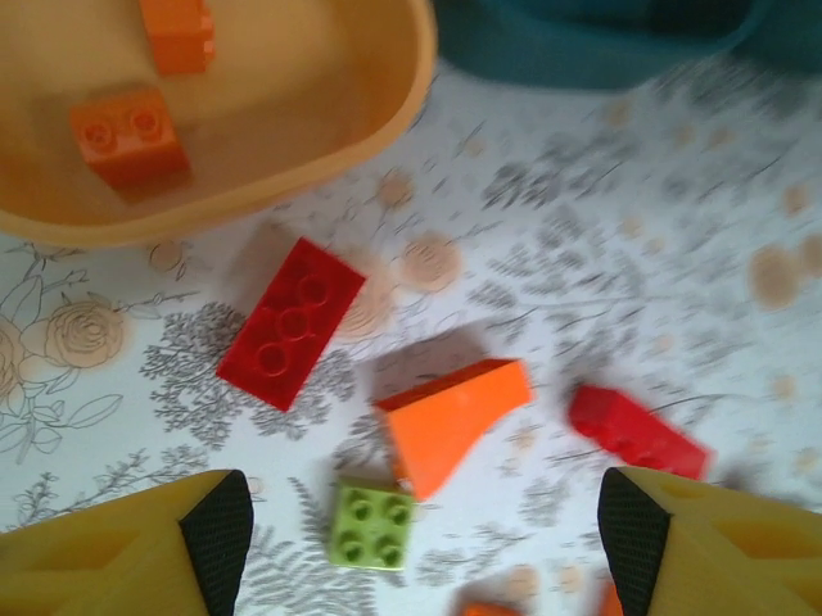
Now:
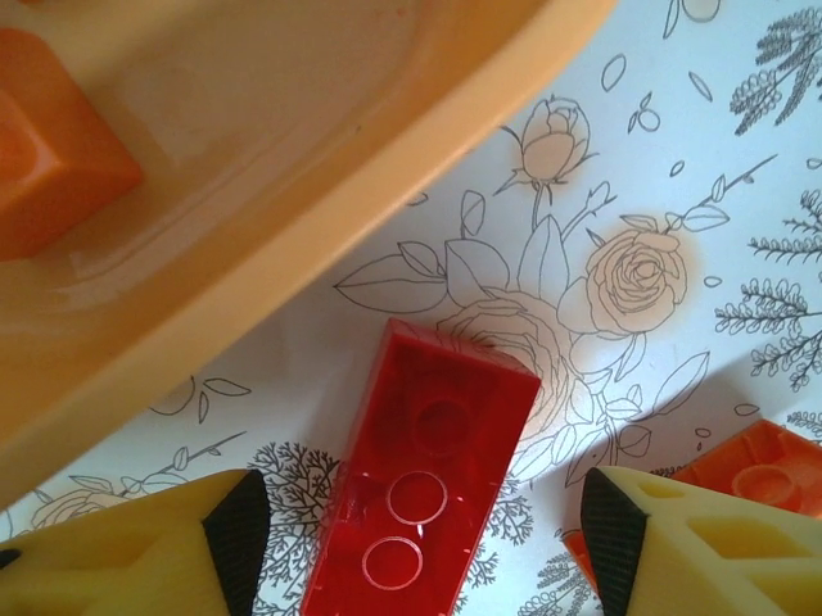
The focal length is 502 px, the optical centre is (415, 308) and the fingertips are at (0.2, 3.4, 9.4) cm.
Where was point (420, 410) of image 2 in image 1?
[305, 278]
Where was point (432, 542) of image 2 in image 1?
[293, 355]
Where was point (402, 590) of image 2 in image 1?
[273, 378]
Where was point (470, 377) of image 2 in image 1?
[333, 268]
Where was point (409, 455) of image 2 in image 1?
[293, 301]
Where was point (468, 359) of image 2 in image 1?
[334, 259]
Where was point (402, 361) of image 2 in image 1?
[302, 252]
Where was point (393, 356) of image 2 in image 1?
[299, 248]
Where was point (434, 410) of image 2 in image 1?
[311, 281]
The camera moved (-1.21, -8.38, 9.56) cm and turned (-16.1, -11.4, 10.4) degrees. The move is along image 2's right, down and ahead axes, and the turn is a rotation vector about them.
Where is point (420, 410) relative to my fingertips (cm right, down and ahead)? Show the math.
Match in image 1: (305, 278)
Lens distortion: small
Without the rotation = (305, 278) rotated by (16.1, 11.4, -10.4) degrees = (387, 145)
Disparity in y = 145 - 410 = -265 px
Pixels from centre = 145 - 308 = -163 px
Depth = (focal length * move down - pixels from centre * move ahead) / disparity = (502 * (-8.38) - (-163) * 9.56) / (-265) = (-4206.76 - (-1558.28)) / (-265) = -2648.48 / (-265) = 10.0 cm
Right of the camera = (x - centre x) * depth / focal length = (420 - 415) * 10.0 / 502 = 0.1 cm
Down from the camera = (y - centre y) * depth / focal length = (410 - 308) * 10.0 / 502 = 2.0 cm
From the fingertips = (right, down, depth) - fingertips = (0.1, 2.0, 10.0) - (0.2, 3.4, 9.4) = (-0.1, -1.4, 0.6) cm
Would closing now pinch that exact spot? maybe
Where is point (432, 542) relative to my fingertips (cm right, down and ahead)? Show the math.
Match in image 1: (293, 355)
Lens distortion: small
Without the rotation = (293, 355) rotated by (16.1, 11.4, -10.4) degrees = (392, 226)
Disparity in y = 226 - 542 = -316 px
Pixels from centre = 226 - 308 = -82 px
Depth = (focal length * move down - pixels from centre * move ahead) / disparity = (502 * (-8.38) - (-82) * 9.56) / (-316) = (-4206.76 - (-783.92)) / (-316) = -3422.84 / (-316) = 10.8 cm
Right of the camera = (x - centre x) * depth / focal length = (432 - 415) * 10.8 / 502 = 0.4 cm
Down from the camera = (y - centre y) * depth / focal length = (542 - 308) * 10.8 / 502 = 5.0 cm
From the fingertips = (right, down, depth) - fingertips = (0.4, 5.0, 10.8) - (0.2, 3.4, 9.4) = (0.2, 1.6, 1.4) cm
Would closing now pinch that exact spot? no
